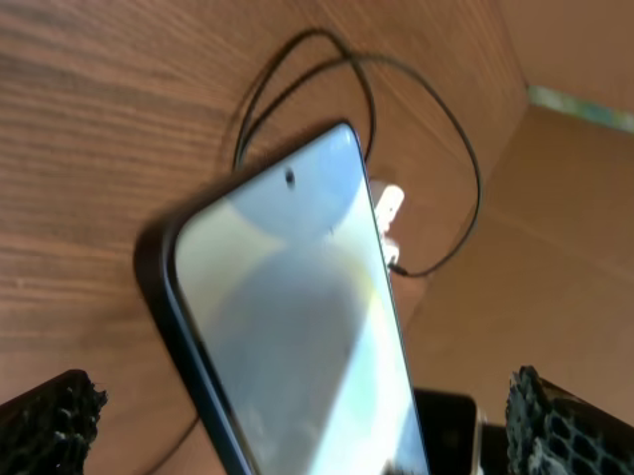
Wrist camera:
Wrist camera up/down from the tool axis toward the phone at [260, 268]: up
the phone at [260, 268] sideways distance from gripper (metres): left 0.008
